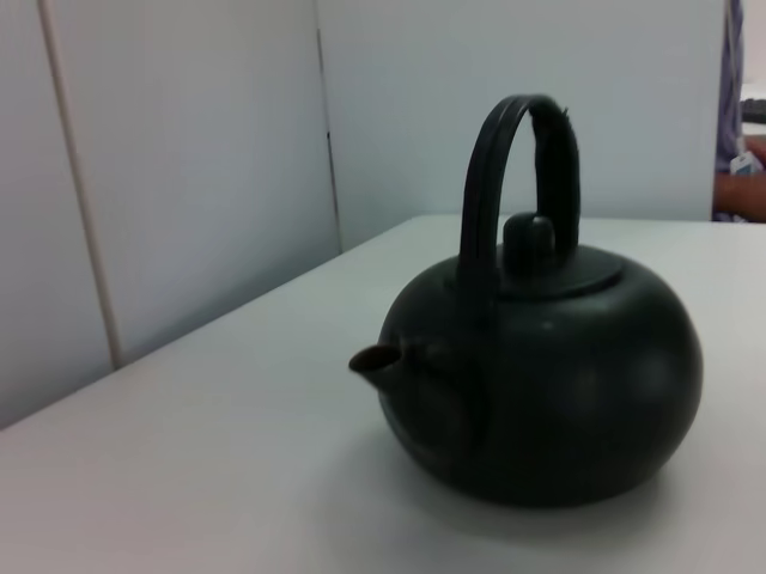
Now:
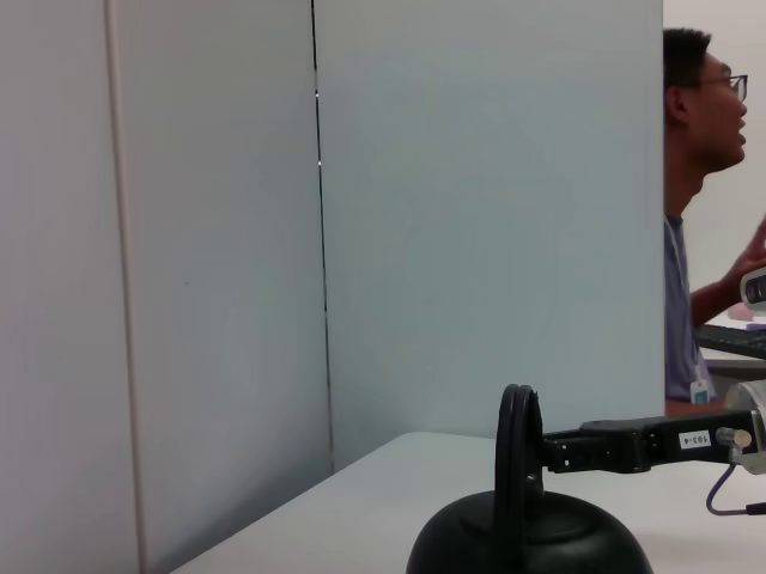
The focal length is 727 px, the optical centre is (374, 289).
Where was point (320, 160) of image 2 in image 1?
out of view
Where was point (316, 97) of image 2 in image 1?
out of view
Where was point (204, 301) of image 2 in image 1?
[157, 52]
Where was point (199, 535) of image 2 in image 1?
[183, 320]
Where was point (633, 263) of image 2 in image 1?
out of view
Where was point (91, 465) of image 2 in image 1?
[30, 238]
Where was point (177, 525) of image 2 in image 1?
[155, 309]
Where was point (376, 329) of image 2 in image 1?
[379, 99]
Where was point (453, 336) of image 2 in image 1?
[467, 101]
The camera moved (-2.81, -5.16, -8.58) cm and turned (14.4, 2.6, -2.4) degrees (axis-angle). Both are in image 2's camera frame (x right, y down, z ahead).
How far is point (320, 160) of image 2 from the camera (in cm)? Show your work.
Same point in image 1: out of view, so can't triangulate
Depth ≈ 87.2 cm
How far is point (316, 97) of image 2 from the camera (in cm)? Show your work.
Same point in image 1: out of view, so can't triangulate
Depth ≈ 86.1 cm
